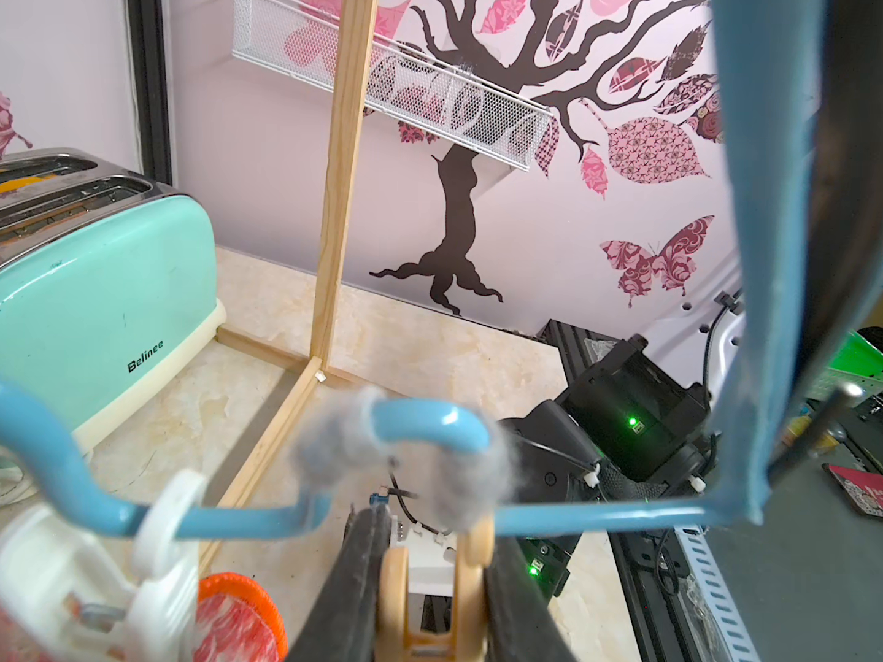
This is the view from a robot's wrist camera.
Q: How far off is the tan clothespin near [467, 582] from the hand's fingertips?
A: ~0.023 m
